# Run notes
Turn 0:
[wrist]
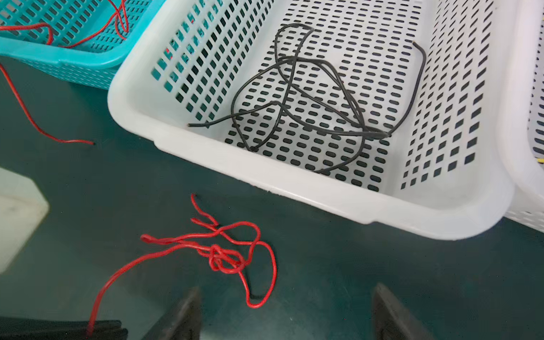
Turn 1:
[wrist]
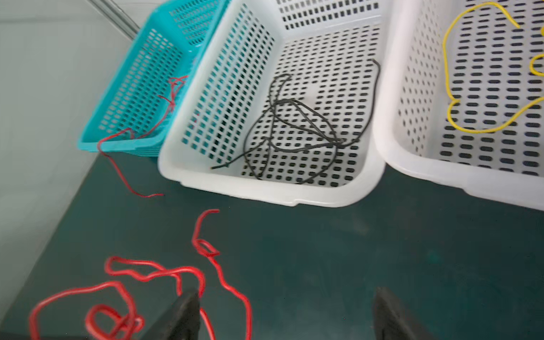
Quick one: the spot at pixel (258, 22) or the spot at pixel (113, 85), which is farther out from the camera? The spot at pixel (113, 85).
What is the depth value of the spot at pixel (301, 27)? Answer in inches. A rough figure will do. 16 inches.
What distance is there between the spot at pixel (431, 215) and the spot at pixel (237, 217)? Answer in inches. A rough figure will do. 9 inches.
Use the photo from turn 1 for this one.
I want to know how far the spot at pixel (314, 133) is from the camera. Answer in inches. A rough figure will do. 13 inches.
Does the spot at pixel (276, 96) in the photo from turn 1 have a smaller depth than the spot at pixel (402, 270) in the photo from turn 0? No.
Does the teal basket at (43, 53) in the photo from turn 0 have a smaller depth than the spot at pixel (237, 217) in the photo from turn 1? Yes.
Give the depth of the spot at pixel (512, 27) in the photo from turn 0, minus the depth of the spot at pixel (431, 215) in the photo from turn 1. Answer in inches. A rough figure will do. -3 inches.
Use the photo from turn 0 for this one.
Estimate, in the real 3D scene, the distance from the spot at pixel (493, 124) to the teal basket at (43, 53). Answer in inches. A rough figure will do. 13 inches.
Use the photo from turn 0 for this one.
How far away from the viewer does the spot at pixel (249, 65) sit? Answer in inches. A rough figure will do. 12 inches.
